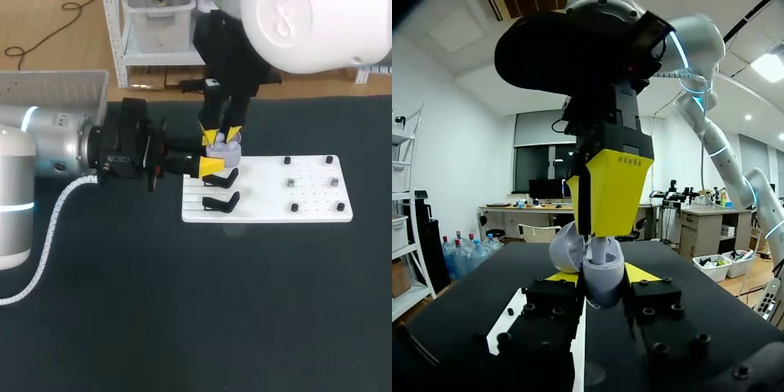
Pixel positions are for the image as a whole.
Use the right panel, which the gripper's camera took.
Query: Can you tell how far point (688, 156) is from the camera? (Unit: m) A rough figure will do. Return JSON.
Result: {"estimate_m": 2.8}
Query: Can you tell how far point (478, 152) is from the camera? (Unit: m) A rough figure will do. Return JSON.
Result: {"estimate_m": 2.3}
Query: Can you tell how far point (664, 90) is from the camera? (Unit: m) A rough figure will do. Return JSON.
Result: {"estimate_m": 2.1}
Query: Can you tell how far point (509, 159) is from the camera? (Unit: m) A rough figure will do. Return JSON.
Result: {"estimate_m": 3.1}
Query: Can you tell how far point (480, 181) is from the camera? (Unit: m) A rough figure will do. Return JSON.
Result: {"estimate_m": 2.4}
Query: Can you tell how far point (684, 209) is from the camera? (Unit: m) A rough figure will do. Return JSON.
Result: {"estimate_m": 1.8}
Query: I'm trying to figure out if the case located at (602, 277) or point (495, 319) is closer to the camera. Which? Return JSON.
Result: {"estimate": "case located at (602, 277)"}
